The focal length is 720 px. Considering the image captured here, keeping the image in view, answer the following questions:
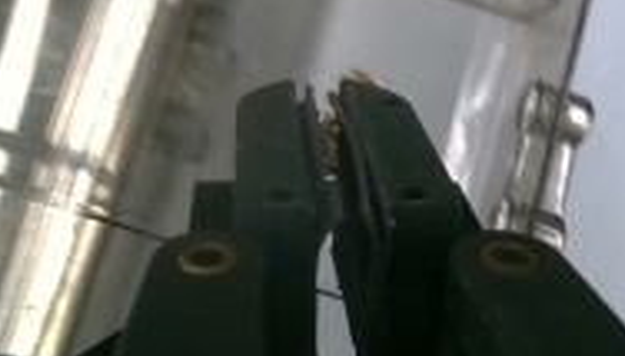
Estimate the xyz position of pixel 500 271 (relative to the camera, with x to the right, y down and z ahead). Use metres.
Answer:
(0.018, 0.009, 0.072)

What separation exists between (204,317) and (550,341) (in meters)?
0.03

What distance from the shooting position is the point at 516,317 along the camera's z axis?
66mm

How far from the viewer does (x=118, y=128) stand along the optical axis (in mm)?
217

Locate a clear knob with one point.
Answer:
(546, 148)

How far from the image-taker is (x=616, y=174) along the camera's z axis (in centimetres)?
24.3

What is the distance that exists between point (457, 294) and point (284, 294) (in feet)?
0.06

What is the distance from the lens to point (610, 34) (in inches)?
9.68

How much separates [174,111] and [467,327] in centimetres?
16.4

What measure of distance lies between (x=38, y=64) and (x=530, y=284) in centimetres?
18.2

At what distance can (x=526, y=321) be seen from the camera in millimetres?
66

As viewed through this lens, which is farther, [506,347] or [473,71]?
[473,71]

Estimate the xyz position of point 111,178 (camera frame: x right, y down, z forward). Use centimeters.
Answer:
(-6.1, 0.0, 21.6)

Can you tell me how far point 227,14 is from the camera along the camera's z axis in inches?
8.81

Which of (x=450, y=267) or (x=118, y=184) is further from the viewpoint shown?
(x=118, y=184)

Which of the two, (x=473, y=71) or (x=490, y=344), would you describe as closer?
(x=490, y=344)

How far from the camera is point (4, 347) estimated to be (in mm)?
208

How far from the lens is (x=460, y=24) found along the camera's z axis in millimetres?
236
